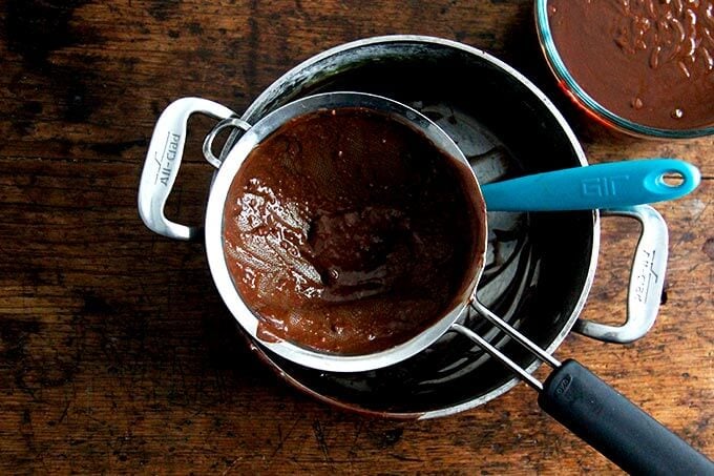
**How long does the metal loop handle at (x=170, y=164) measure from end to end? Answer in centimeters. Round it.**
Approximately 10 cm.

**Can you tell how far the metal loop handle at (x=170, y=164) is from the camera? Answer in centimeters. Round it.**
Approximately 93 cm.

